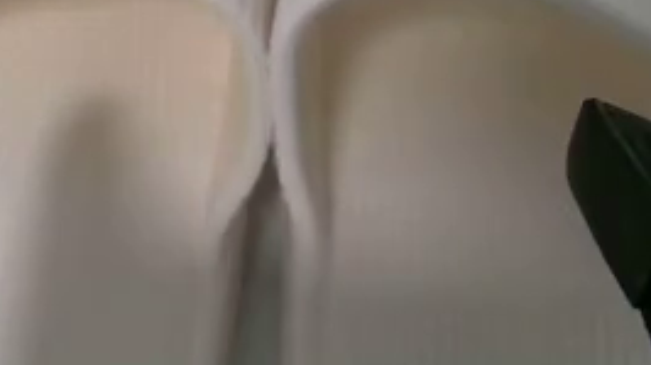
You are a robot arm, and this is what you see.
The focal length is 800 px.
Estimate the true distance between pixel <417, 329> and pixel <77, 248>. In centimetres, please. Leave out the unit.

7.4

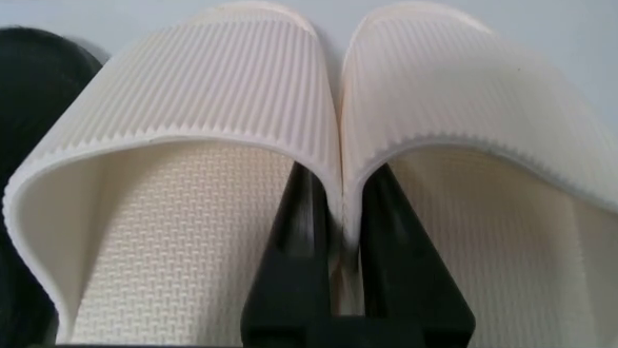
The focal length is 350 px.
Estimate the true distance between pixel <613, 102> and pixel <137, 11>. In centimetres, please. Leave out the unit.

31.0

